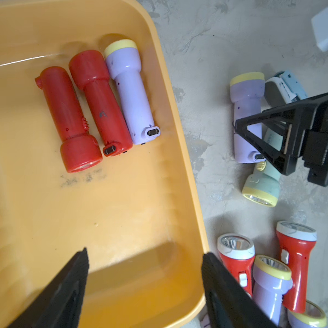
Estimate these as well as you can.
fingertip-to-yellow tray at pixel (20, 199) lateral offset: Left: 6.4 inches.
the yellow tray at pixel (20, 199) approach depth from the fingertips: 5.1 inches.
